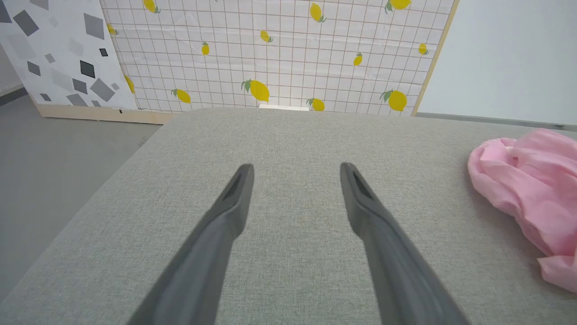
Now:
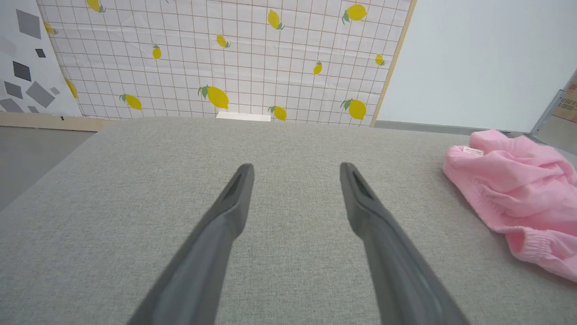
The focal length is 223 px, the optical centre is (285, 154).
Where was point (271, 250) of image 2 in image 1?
[340, 220]
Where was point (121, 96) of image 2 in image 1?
[172, 91]
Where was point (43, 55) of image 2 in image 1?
[106, 54]
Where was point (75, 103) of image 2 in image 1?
[132, 97]
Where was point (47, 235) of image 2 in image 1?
[150, 202]
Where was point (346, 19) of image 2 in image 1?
[389, 8]
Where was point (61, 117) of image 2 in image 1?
[120, 110]
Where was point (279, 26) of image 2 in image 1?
[321, 19]
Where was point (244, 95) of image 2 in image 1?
[284, 88]
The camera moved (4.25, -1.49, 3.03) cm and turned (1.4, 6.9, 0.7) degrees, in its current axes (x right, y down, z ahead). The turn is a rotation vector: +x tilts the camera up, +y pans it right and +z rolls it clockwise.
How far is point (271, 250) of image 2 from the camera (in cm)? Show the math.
Same point in image 1: (340, 220)
Lens distortion: small
Without the rotation = (340, 220) rotated by (-1.4, -6.9, -0.7) degrees = (313, 224)
Parallax in x = 313 − 271 = 42 px
Pixels from centre = 313 − 285 = 28 px
Depth = (focal length × move right − pixels from centre × move ahead) / parallax = (223 × 4.25 − 28 × 3.03) / 42 = (947.75 − 84.84) / 42 = 862.91 / 42 = 20.5 cm
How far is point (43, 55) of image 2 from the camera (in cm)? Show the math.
Same point in image 1: (106, 54)
Lens distortion: too large to triangulate
Depth by eye ≈ 71.7 cm
